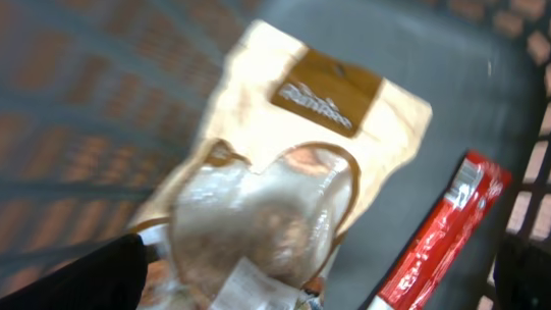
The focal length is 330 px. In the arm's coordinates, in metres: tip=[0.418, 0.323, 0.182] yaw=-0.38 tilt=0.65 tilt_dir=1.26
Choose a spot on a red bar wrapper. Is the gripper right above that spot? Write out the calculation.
Red bar wrapper: pixel (480, 184)
Spot straight below the gripper: (324, 222)
Error right in the picture: about 0.113 m
Error up in the picture: about 0.028 m
Picture right, in the arm's axes = (cos(yaw), sin(yaw)) = (cos(-0.38), sin(-0.38)) = (0.929, -0.371)
Picture up, in the arm's axes = (-sin(yaw), cos(yaw)) = (0.371, 0.929)
Move = error right * picture right + error up * picture up = 0.113 * (0.929, -0.371) + 0.028 * (0.371, 0.929) = (0.115, -0.016) m
New position = tip + move = (0.418, 0.323) + (0.115, -0.016) = (0.533, 0.307) m
Length of the move = sqrt(0.115^2 + (-0.016)^2) = 0.116 m
Lined up (within 0.02 m)? 0.116 >= 0.02, so no
